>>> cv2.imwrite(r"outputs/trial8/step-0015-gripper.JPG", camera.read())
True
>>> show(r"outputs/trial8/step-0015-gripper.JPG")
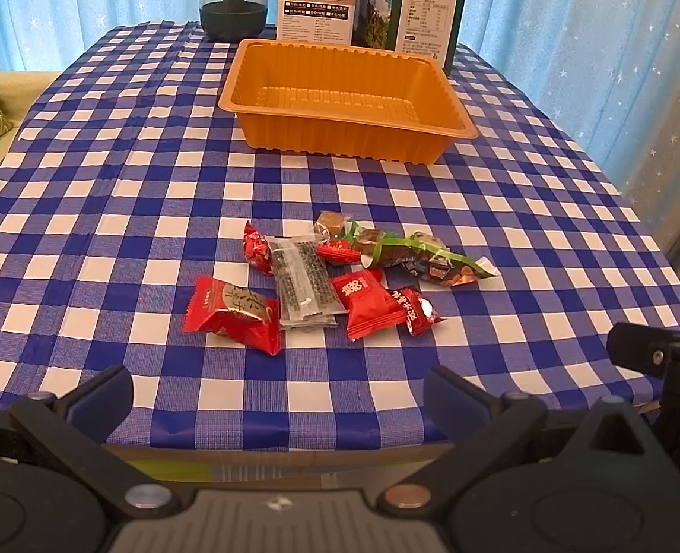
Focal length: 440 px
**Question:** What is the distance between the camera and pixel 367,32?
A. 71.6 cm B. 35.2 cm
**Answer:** A.

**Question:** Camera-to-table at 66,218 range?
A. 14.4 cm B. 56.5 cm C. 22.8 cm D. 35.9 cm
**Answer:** D.

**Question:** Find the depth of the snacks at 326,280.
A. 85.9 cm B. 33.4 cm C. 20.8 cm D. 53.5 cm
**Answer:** B.

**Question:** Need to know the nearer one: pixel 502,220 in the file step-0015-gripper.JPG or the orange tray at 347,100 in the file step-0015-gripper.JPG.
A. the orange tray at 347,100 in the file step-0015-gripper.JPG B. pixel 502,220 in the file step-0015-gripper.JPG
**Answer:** B.

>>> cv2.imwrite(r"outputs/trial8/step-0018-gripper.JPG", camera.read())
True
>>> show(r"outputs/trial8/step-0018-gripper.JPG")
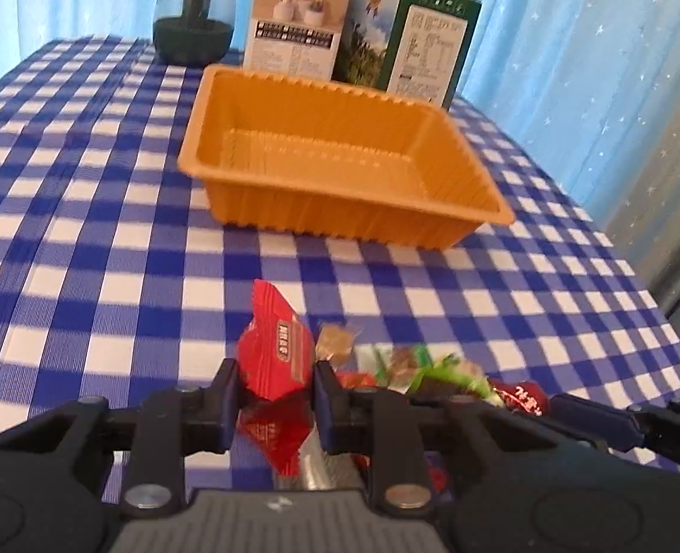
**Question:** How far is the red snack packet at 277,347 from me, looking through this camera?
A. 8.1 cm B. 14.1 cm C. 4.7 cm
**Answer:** B.

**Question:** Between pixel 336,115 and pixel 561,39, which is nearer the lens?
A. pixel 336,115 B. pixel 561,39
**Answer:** A.

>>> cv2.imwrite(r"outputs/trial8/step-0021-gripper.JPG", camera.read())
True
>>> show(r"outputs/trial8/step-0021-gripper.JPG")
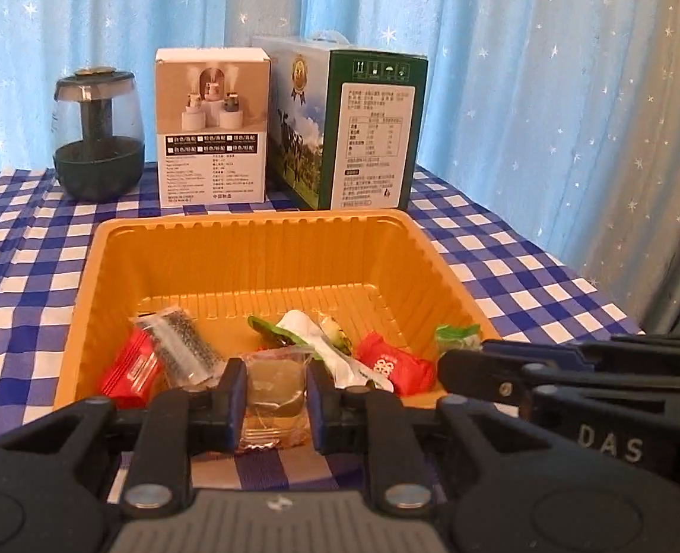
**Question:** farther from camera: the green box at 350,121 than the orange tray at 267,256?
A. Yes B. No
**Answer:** A.

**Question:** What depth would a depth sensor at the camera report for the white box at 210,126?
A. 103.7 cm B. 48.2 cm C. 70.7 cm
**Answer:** B.

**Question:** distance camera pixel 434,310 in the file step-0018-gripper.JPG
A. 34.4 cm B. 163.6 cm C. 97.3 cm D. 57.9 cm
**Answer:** A.

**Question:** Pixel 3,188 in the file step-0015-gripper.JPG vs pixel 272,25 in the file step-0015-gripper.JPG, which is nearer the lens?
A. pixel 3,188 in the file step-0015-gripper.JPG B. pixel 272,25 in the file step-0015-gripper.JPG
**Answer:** A.

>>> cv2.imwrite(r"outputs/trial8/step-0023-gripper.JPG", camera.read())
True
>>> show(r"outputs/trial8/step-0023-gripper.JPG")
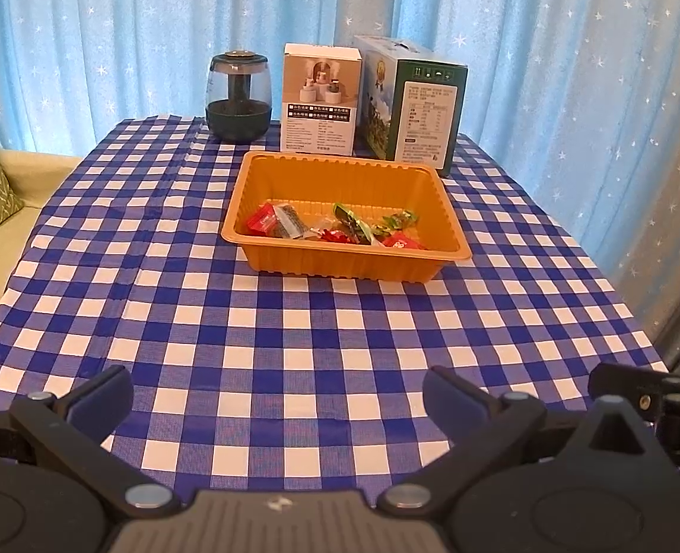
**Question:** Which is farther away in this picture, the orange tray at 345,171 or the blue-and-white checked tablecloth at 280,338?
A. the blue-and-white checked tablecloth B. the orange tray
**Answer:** B.

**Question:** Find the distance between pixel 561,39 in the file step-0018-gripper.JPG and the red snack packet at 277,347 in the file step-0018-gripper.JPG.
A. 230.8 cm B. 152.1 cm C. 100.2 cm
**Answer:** C.

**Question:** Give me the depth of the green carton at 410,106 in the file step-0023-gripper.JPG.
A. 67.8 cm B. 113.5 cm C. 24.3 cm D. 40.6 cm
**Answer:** A.

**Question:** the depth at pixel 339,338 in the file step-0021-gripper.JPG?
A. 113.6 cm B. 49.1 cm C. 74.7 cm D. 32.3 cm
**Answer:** D.

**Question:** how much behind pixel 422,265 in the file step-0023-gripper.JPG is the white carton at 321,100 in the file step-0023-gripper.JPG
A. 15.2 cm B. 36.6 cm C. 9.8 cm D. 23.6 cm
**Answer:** D.

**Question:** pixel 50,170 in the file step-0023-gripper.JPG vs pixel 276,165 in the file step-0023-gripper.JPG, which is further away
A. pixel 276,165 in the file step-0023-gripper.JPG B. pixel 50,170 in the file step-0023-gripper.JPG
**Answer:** B.

